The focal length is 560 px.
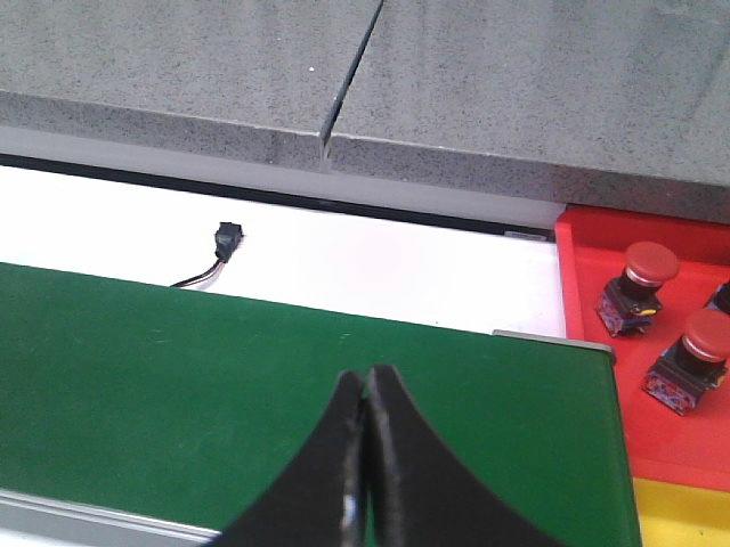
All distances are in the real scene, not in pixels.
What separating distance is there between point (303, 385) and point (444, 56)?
0.400 meters

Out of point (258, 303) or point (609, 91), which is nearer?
point (258, 303)

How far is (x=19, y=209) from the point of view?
0.545 meters

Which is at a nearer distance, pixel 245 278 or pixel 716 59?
pixel 245 278

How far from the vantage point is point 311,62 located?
0.569 metres

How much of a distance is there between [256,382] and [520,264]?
0.917ft

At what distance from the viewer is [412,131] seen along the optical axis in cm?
48.7

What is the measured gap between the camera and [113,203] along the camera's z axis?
0.554m

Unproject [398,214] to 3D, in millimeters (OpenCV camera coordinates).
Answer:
(37, -45, 553)

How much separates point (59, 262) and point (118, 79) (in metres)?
0.180

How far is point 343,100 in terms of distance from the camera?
52.1 centimetres

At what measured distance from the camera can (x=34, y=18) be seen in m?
0.617

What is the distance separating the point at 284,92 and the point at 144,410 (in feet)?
1.048

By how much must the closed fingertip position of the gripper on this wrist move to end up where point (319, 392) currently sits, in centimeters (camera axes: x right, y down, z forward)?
(-2.8, 4.7, 22.1)

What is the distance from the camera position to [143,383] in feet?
1.110

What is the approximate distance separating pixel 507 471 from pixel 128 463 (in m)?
0.205

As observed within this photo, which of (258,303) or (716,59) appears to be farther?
(716,59)

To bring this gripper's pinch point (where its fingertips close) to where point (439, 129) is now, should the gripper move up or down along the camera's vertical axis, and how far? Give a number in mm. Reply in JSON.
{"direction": "up", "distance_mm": 147}

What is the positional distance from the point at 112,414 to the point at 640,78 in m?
0.558

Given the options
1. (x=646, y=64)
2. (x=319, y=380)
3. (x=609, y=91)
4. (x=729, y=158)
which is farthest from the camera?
(x=646, y=64)

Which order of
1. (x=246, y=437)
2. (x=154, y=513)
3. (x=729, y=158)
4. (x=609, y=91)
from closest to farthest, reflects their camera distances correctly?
(x=154, y=513), (x=246, y=437), (x=729, y=158), (x=609, y=91)

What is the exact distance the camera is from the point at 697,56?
60.9 cm

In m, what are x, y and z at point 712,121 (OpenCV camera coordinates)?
(0.318, -0.126, 0.514)

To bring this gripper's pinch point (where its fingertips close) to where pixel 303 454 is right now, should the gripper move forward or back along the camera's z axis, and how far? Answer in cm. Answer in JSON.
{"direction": "back", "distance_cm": 3.6}

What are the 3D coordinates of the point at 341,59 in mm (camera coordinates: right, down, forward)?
(-20, -205, 575)

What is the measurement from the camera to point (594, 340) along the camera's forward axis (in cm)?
45.1

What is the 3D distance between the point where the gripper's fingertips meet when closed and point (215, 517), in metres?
0.211
